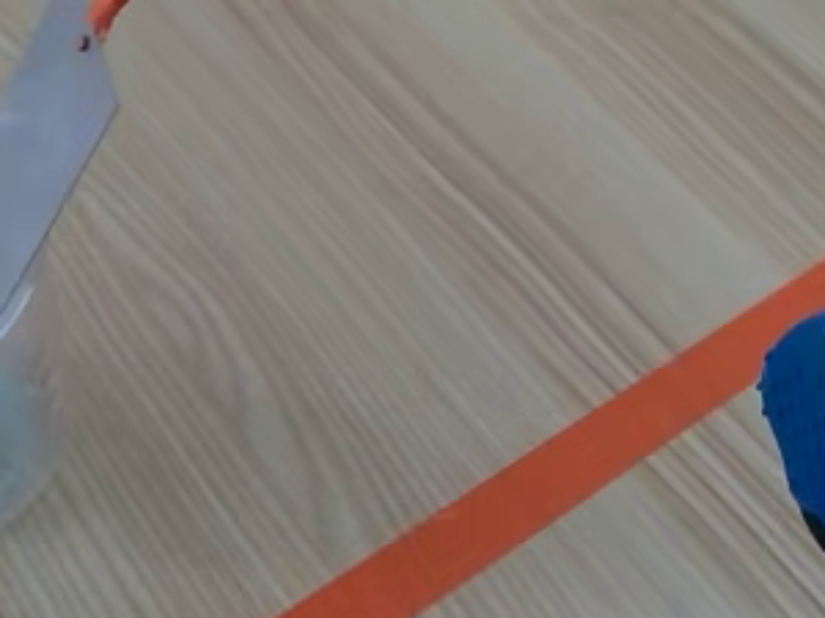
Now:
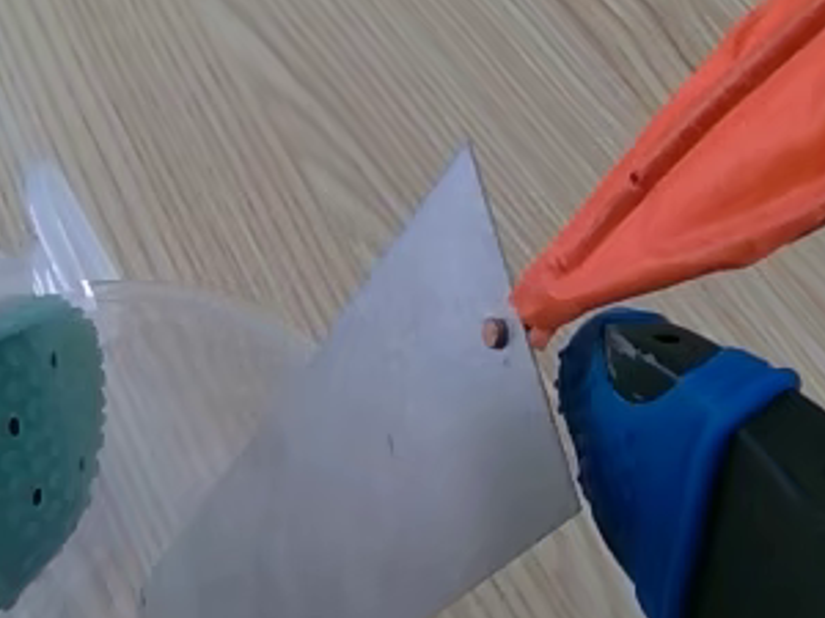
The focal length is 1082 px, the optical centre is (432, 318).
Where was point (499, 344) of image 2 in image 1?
[84, 48]
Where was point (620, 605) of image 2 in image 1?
[235, 371]
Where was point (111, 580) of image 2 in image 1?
out of view
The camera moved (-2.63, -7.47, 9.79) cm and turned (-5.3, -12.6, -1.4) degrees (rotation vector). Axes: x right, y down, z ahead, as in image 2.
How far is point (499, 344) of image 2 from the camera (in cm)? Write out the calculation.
Same point in image 1: (84, 48)
Lens distortion: small
Corrected for the turn = (84, 48) rotated by (5.3, 12.6, 1.4) degrees = (335, -52)
Parallax in y = -52 - 344 = -396 px
Pixels from centre = -52 - 318 = -370 px
Depth = (focal length * move down - pixels from centre * move ahead) / parallax = (1082 * (-7.47) - (-370) * 9.79) / (-396) = (-8082.54 - (-3622.3)) / (-396) = -4460.24 / (-396) = 11.3 cm
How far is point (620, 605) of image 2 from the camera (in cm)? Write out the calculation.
Same point in image 1: (235, 371)
Lens distortion: small
Corrected for the turn = (235, 371) rotated by (5.3, 12.6, 1.4) degrees = (475, 269)
Parallax in y = 269 - 605 = -336 px
Pixels from centre = 269 - 318 = -49 px
Depth = (focal length * move down - pixels from centre * move ahead) / parallax = (1082 * (-7.47) - (-49) * 9.79) / (-336) = (-8082.54 - (-479.71)) / (-336) = -7602.83 / (-336) = 22.6 cm
